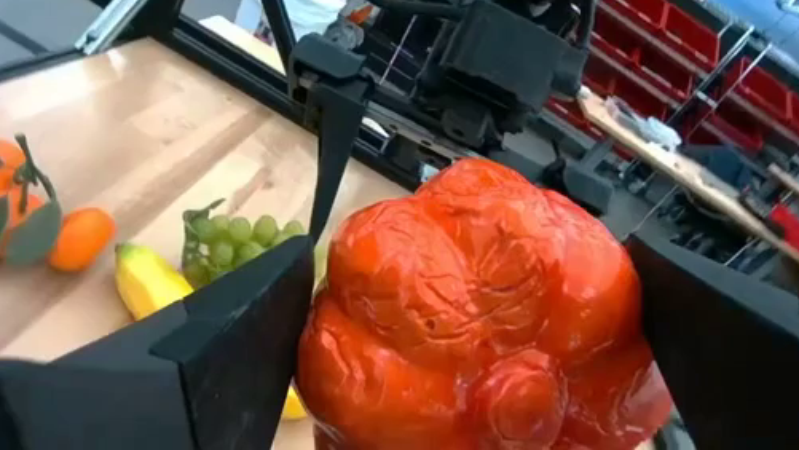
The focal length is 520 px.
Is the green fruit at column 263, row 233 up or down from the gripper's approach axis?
down
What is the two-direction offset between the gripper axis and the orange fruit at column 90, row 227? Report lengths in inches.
8.8 in left, 3.9 in down
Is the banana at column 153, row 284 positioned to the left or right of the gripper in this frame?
left
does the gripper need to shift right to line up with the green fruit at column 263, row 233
no
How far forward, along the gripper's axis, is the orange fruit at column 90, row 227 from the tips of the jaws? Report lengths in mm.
approx. 202 mm
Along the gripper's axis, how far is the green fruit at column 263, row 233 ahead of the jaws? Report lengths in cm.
approx. 25.1 cm
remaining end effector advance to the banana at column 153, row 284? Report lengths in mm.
approx. 191 mm
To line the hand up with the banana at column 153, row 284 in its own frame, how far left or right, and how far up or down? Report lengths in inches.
7.2 in left, 5.4 in down
